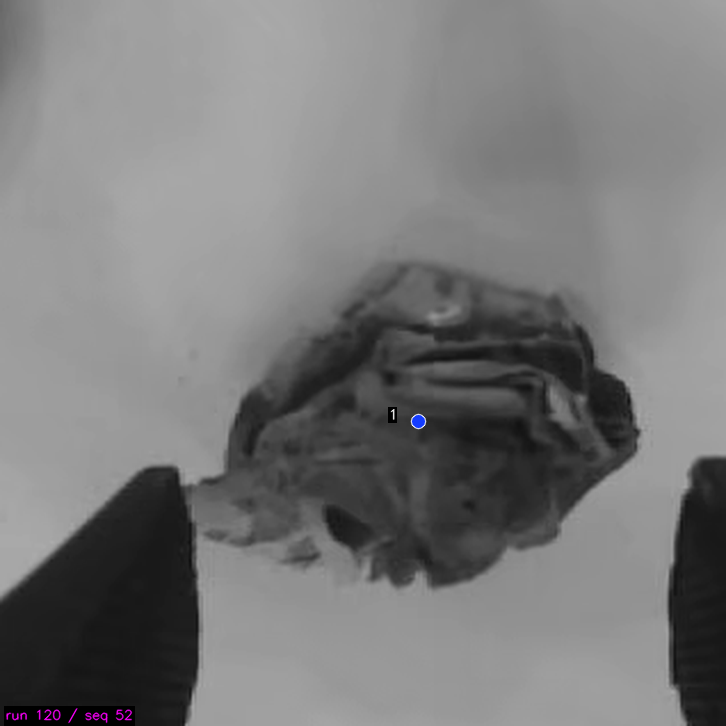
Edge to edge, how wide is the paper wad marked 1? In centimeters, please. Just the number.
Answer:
5
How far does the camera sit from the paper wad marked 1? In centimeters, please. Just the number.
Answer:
12
